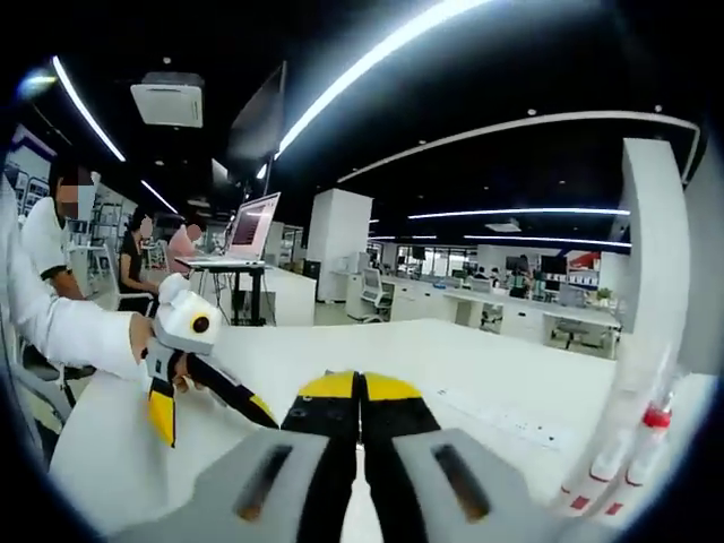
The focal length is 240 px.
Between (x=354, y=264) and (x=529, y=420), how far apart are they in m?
3.960

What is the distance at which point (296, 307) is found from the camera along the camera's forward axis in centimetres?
209.6

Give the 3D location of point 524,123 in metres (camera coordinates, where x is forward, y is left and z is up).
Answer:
(1.731, -1.741, 1.558)

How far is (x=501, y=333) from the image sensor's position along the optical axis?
74.53 inches

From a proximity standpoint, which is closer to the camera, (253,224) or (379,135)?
(253,224)

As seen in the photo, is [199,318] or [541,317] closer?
[199,318]

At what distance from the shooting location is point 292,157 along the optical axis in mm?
3747

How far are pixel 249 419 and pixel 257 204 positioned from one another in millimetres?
792

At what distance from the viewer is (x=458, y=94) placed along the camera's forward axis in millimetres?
1758

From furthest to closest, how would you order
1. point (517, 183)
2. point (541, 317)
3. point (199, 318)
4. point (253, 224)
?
point (517, 183) → point (541, 317) → point (253, 224) → point (199, 318)

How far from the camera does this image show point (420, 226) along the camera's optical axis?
495.5 centimetres

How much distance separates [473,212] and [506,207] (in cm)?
72.5

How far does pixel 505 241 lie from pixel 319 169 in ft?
13.688

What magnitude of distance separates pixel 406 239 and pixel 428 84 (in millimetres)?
3525

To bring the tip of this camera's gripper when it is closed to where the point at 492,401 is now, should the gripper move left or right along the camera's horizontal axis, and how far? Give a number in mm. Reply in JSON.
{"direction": "right", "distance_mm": 225}

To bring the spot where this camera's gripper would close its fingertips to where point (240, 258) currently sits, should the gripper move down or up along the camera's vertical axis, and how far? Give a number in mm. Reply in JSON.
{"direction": "up", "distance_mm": 96}

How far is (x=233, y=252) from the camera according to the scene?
2.782 feet

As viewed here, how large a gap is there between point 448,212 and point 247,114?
4.542 m

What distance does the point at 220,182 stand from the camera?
1.222 meters

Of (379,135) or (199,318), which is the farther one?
(379,135)

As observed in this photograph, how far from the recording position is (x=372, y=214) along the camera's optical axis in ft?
17.626

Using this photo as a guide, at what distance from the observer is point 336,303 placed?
4548mm

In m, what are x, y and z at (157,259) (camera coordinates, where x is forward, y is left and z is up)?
(3.964, 4.636, 0.232)

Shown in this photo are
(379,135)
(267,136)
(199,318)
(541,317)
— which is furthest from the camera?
(379,135)

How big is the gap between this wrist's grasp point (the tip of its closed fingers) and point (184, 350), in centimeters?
22.7

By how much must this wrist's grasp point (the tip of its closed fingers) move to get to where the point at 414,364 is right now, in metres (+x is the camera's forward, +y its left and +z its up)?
(0.376, -0.111, -0.162)

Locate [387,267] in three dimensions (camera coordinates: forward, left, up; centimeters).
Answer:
(507.6, -56.5, 4.8)
